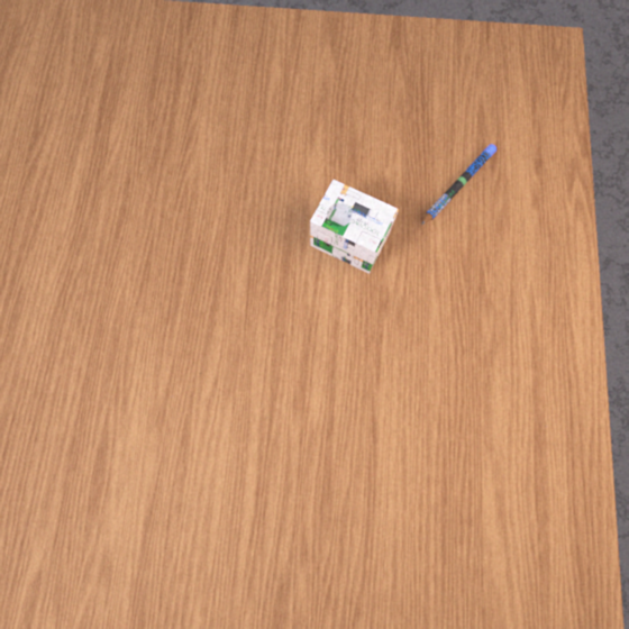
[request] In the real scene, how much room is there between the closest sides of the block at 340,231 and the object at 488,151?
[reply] 38 mm.
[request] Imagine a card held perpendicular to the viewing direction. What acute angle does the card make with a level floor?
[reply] 13°.
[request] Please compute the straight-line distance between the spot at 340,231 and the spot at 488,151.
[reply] 217 mm.
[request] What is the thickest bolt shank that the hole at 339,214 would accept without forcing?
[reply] 25 mm.
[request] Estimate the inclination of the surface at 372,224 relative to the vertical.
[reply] 90°.
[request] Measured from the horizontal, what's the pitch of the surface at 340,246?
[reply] 90°.
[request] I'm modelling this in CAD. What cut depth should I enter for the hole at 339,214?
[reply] 13 mm.
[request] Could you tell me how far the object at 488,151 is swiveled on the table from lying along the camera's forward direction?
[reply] 42°.
